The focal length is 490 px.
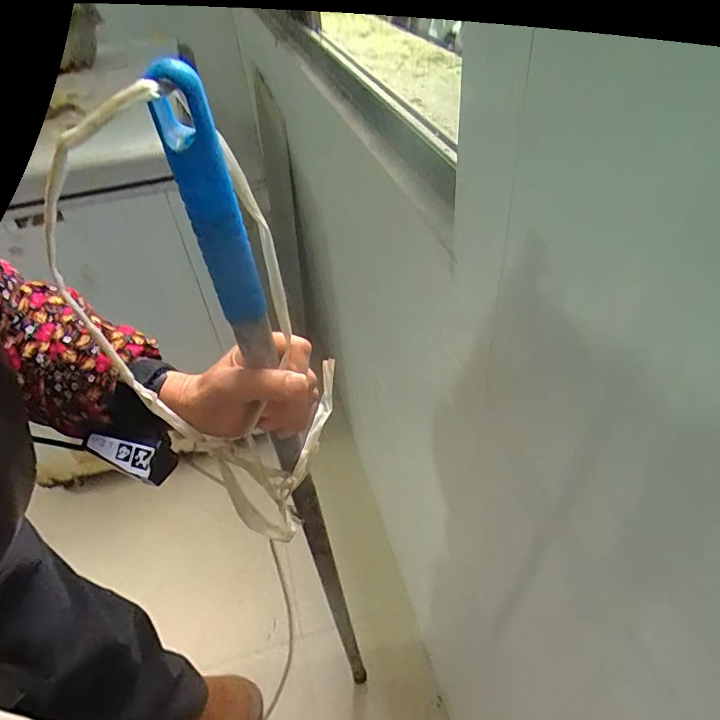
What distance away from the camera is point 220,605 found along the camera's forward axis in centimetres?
127.3

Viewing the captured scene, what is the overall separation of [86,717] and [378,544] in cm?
66.1

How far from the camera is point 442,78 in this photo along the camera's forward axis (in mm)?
860

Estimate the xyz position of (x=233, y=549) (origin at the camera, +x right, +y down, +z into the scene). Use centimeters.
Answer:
(-34.7, 51.8, 135.0)

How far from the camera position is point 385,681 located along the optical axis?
1050mm

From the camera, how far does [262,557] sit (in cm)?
131.7

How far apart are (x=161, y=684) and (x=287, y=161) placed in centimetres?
134.2

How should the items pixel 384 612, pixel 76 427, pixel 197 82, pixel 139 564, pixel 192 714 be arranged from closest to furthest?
pixel 197 82, pixel 76 427, pixel 192 714, pixel 384 612, pixel 139 564

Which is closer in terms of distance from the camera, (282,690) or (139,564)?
(282,690)

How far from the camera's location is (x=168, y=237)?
1061 mm

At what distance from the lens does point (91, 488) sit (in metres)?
1.444

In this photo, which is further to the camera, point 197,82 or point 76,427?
point 76,427

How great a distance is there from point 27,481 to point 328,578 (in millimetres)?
399

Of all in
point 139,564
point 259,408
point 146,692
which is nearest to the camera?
point 259,408

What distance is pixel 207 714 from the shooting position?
0.985 meters

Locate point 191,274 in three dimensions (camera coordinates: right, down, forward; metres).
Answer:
(-0.377, -0.190, 1.103)

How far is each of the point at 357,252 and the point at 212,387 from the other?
729 mm

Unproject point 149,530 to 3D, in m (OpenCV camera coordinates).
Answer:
(-0.610, 0.492, 1.428)

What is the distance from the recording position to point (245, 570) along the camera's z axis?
4.317ft

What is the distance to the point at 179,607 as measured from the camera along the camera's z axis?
4.217 feet

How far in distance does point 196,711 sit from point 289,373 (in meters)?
0.987

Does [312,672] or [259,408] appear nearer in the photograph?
[259,408]
